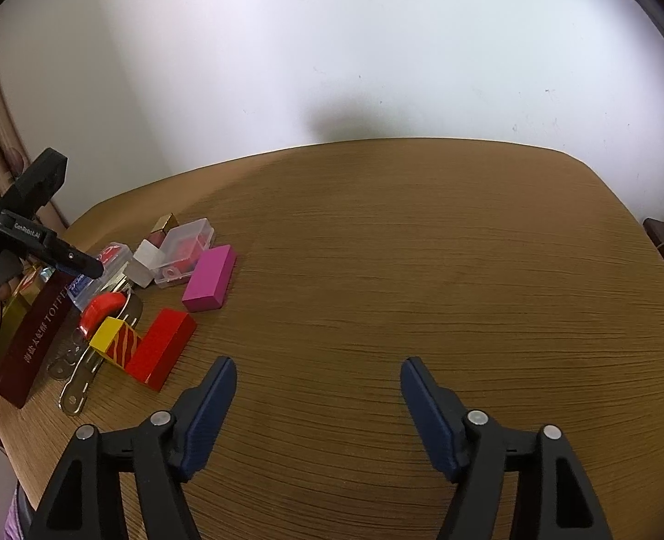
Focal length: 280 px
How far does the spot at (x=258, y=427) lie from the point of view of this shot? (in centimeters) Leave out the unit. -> 13.0
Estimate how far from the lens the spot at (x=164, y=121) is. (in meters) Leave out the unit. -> 0.450
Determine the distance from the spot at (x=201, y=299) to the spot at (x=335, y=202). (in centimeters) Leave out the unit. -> 16.1
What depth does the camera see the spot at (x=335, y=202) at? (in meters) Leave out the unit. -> 0.283
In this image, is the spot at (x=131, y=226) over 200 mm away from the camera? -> Yes.
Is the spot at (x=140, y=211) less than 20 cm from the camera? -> No.
